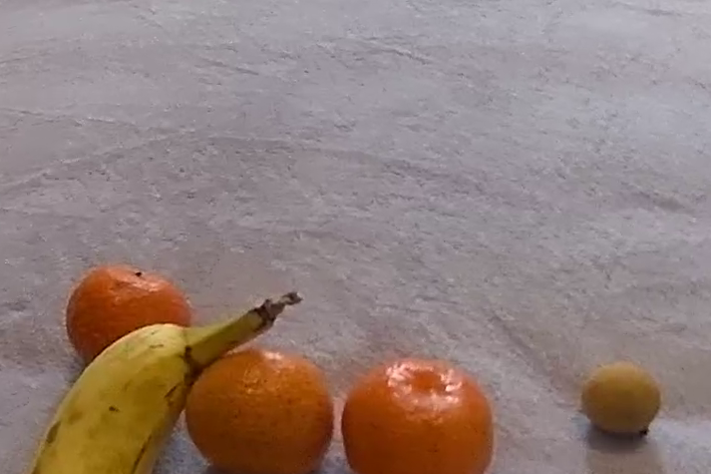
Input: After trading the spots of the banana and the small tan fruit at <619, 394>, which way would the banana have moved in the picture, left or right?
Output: right
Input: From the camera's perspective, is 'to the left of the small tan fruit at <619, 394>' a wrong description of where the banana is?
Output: no
